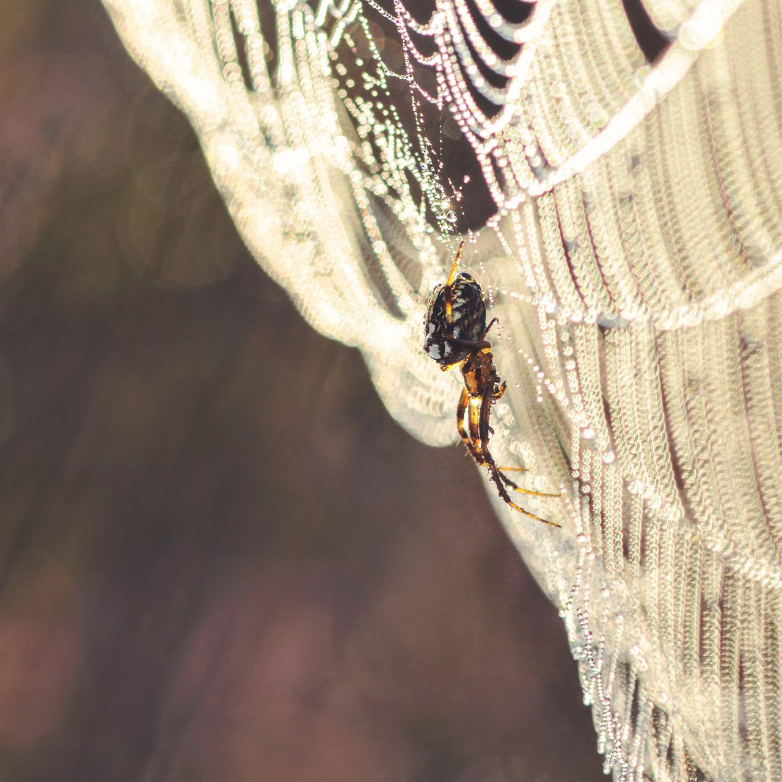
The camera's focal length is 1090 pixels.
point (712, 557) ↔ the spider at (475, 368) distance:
1.0 inches.
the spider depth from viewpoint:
3.2 inches.
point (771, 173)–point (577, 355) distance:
1.1 inches.
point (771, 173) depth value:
2.6 inches.
